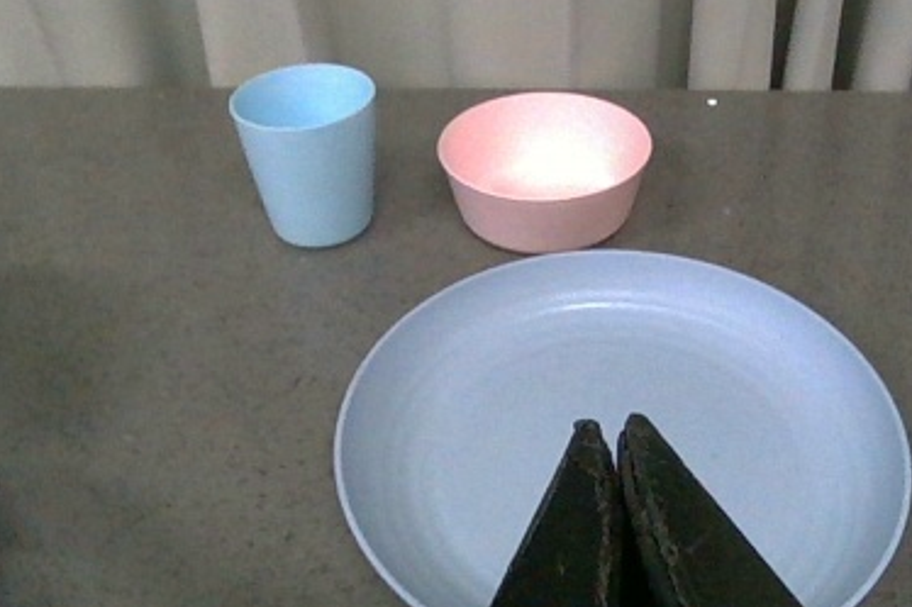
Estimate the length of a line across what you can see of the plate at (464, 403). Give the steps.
True size ≈ 22.3 cm
Opposite edges: (334, 455), (904, 431)
Size in pixels = √((904 − 334)² + (455 − 431)²) = 571 px
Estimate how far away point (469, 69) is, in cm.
70.5
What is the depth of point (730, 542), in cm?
7.9
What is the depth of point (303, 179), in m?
0.507
